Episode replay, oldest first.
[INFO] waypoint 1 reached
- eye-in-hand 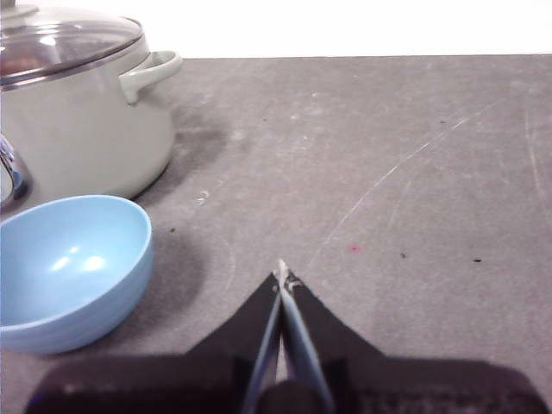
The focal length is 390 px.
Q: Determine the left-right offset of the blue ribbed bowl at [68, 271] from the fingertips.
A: 159 mm to the left.
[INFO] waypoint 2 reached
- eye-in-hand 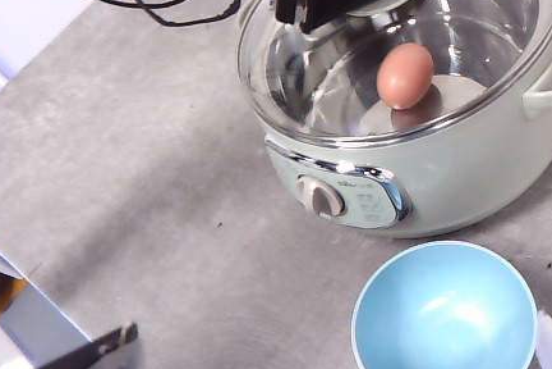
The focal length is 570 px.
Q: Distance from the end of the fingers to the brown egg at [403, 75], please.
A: 353 mm.
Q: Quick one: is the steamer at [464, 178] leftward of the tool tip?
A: No.
